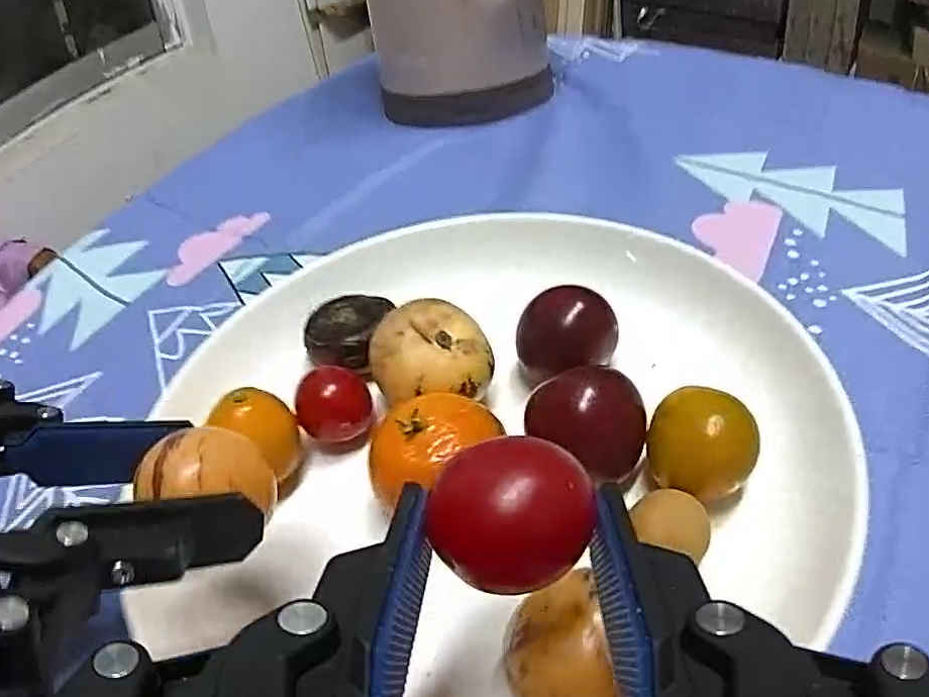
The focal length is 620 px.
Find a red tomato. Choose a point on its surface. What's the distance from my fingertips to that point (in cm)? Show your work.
Where the fingertips would meet: pixel (510, 520), depth ≈ 12.9 cm
Red tomato: pixel (512, 513), depth ≈ 10.2 cm
Forward = object depth − fingertip depth = 10.2 − 12.9 = -2.7 cm
Right of the fingertips ≈ 0.0 cm
Down from the fingertips ≈ -0.9 cm
Straight-line distance = √(forward² + right² + down²) = √((-2.7)² + 0.0² + (-0.9)²) = 2.8 cm
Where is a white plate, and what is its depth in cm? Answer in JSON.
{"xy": [755, 358], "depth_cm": 22.5}
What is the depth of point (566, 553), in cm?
10.5
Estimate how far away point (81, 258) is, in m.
0.386
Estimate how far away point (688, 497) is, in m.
0.174
